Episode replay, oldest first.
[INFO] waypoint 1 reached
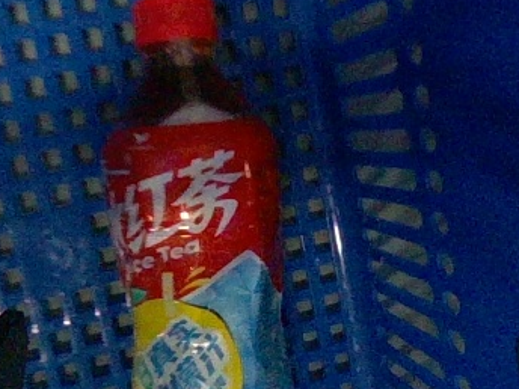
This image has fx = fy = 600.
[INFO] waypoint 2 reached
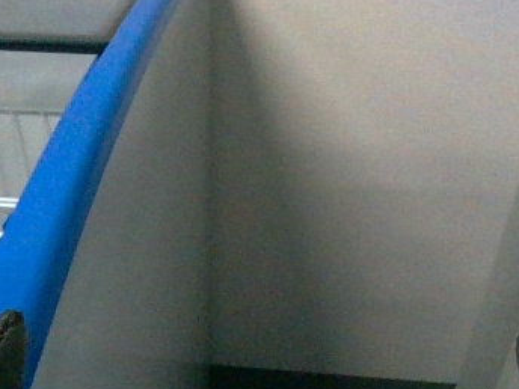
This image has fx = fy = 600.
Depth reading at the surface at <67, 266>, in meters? 0.266
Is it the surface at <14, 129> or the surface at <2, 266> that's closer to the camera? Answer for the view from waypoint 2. surface at <2, 266>
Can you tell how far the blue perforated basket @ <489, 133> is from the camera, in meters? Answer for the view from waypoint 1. 0.170
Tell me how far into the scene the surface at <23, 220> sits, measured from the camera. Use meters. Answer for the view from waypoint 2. 0.267
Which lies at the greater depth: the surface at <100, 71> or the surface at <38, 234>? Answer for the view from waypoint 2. surface at <100, 71>
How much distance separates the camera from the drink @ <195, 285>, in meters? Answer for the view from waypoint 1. 0.200
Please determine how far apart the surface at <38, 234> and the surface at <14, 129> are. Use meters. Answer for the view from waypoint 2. 0.585
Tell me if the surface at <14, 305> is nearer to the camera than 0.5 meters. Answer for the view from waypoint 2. yes
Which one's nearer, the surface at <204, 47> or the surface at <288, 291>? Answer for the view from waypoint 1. surface at <204, 47>
